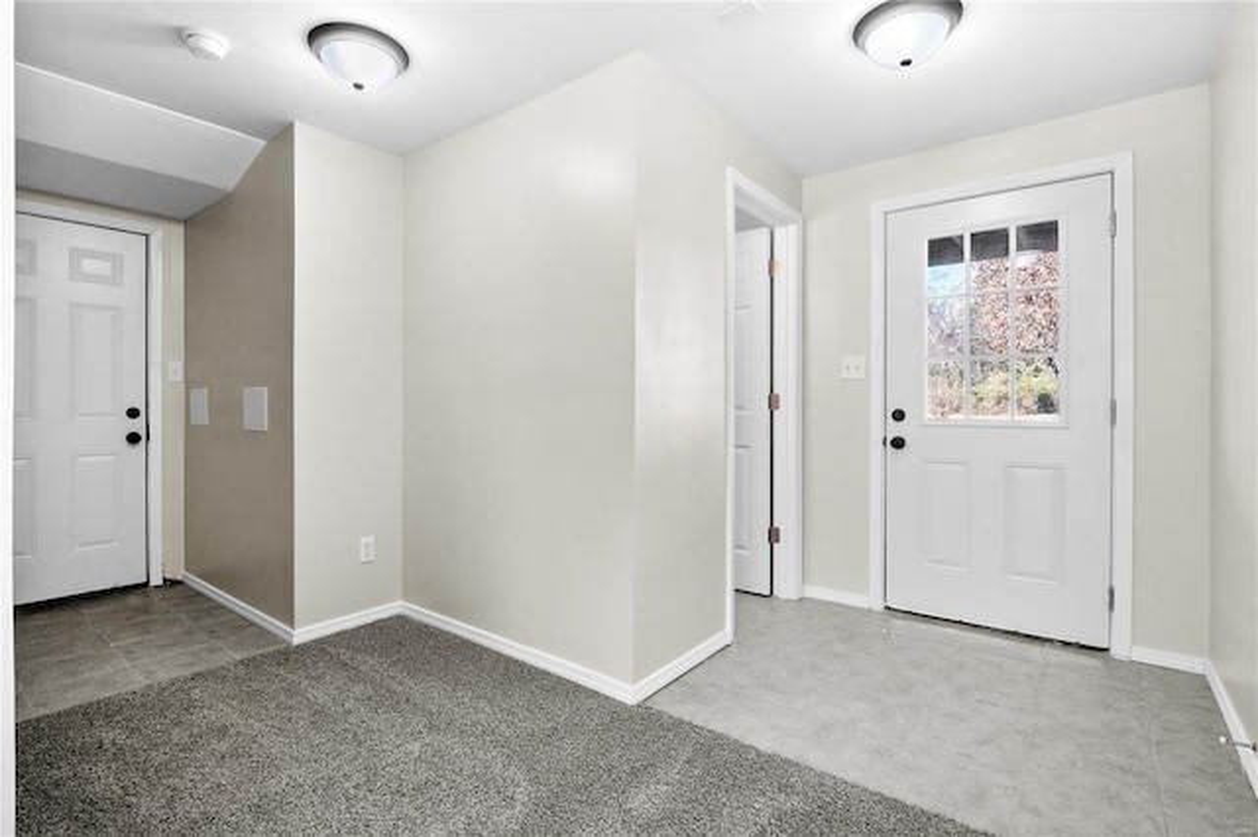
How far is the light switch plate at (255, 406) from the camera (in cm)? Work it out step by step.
Edges: (255, 386), (255, 431)
Real size ≈ 21.3 cm
Size in the image = 431 - 386 = 45 px
Focal length ≈ 650 px
Depth = focal length × real size / size in the image = 650 × 21.3 / 45 = 307.7 cm
